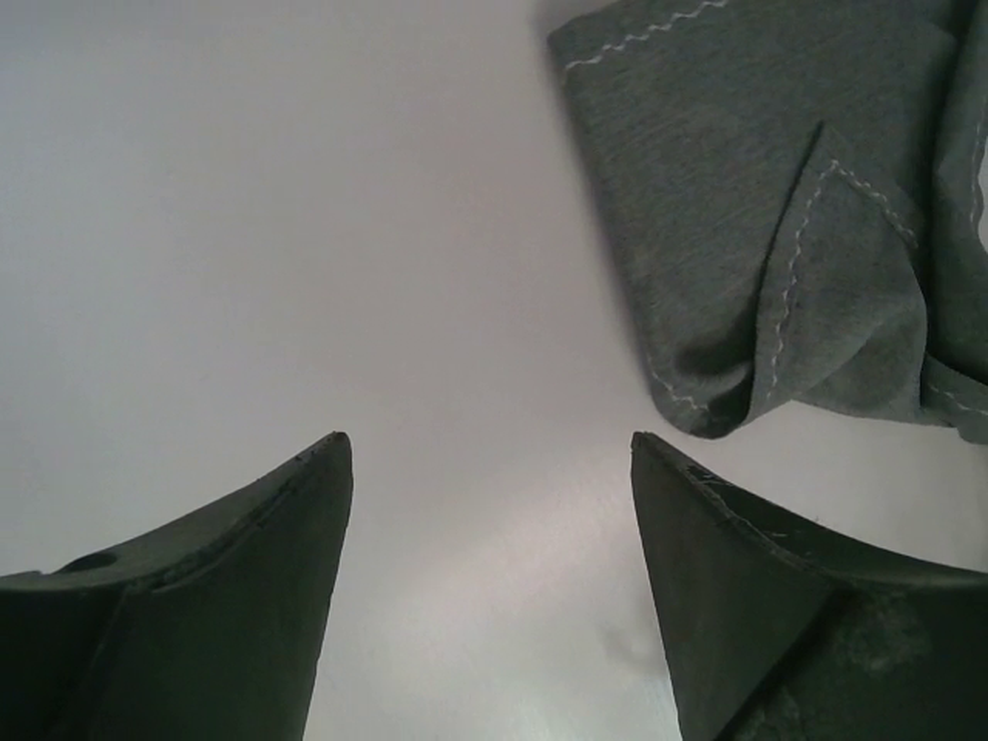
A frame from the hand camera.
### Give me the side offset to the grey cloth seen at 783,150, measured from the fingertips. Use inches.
Right: 7.7 in.

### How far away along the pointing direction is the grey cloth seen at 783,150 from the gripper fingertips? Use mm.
Roughly 287 mm.

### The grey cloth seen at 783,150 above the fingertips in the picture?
Yes.

